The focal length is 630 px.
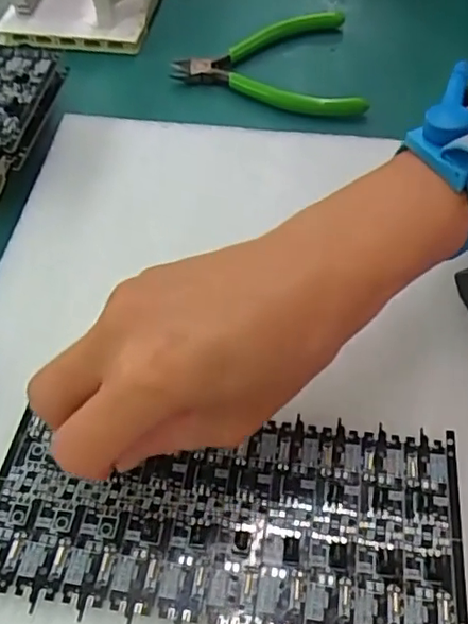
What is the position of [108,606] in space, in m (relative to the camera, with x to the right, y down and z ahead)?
(-0.040, 0.094, 0.206)

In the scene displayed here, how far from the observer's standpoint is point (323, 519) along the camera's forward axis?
22.2cm

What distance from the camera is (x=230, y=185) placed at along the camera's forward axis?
329 millimetres

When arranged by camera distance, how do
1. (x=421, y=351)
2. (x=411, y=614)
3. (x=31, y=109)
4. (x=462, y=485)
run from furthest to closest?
(x=31, y=109), (x=421, y=351), (x=462, y=485), (x=411, y=614)

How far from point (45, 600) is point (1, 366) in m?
0.09

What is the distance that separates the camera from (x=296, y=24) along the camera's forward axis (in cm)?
40.4

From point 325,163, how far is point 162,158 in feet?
0.28

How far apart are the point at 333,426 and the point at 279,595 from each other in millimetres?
65

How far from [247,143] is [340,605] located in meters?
0.23

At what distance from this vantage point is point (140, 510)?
0.738 ft

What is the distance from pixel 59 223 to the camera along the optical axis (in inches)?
12.40

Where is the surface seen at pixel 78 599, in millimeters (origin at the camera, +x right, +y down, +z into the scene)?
(-50, 92, 208)

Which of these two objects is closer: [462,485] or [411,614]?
[411,614]

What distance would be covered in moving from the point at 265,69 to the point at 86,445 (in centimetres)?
28.6

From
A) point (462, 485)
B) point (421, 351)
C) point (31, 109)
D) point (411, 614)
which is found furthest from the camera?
point (31, 109)

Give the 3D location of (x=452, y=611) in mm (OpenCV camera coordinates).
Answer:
(69, 95, 201)

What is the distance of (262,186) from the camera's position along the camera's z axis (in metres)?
0.33

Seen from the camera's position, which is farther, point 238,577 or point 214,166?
point 214,166

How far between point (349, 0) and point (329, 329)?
32.4cm

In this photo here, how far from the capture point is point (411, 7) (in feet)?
1.42

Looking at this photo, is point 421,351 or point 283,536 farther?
point 421,351

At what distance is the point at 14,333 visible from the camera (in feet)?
0.89

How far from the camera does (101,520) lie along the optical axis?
223 mm
